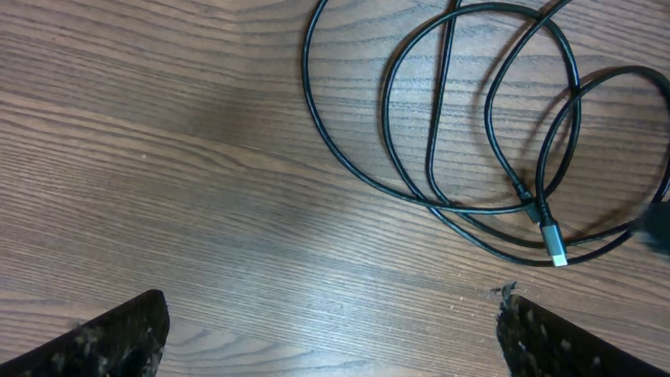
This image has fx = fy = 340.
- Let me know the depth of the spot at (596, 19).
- 22.5cm
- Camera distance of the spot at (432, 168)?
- 25.2cm
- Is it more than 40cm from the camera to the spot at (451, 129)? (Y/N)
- N
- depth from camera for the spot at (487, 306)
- 28.6cm
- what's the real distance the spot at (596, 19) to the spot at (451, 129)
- 11.7cm
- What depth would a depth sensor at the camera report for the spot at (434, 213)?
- 26.0cm
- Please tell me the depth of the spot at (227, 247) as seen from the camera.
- 26.9cm
